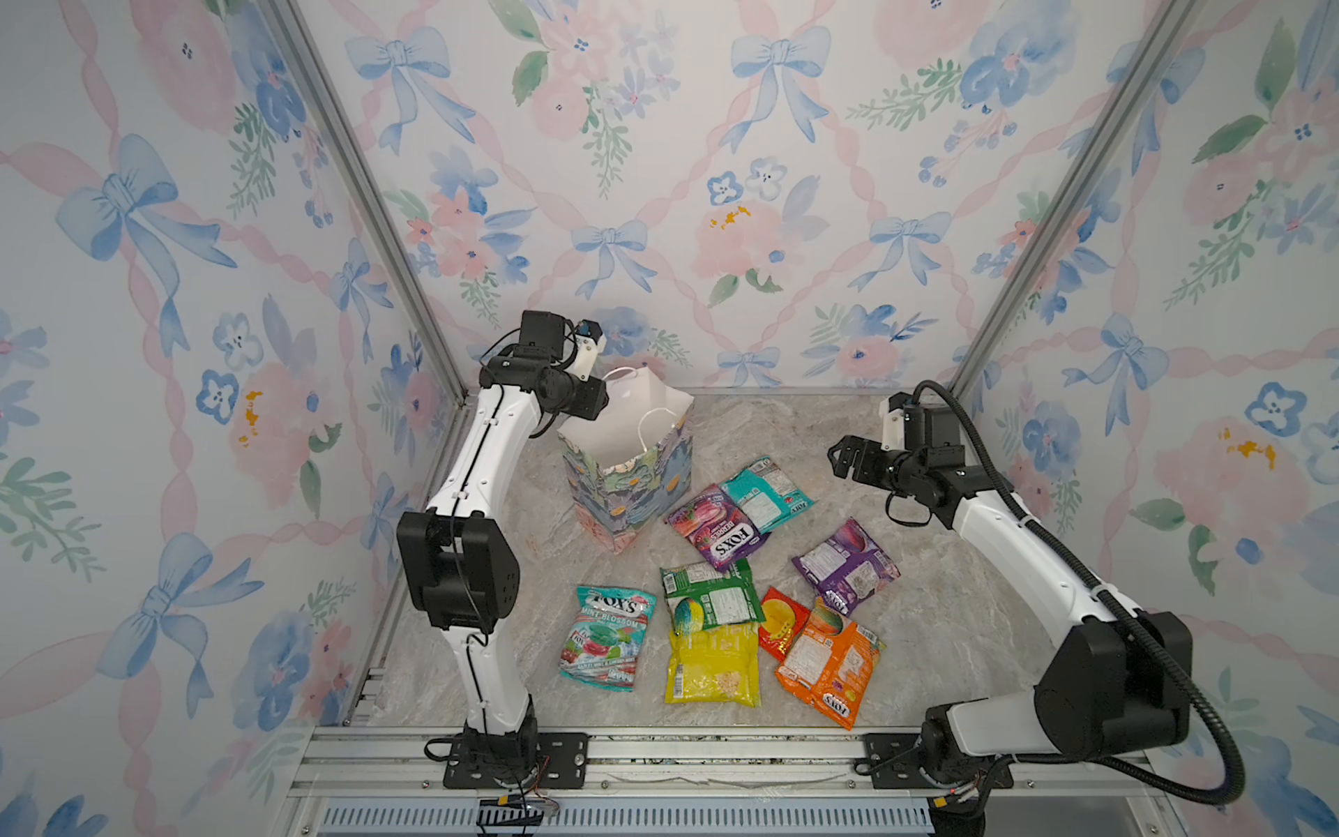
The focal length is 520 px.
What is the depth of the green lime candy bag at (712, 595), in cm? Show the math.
Edges: (666, 601), (757, 589)
Actual span ≈ 16.3 cm
Span in the image = √((757 − 666)² + (601 − 589)²) = 92 px
Depth = focal length × actual span ÷ span in the image = 520 × 16.3 ÷ 92 = 92.1 cm
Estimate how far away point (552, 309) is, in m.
1.10
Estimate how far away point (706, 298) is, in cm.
108.6
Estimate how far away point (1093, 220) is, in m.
0.87
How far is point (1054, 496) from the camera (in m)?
0.95
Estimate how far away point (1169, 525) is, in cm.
72.0
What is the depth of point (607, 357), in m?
1.19
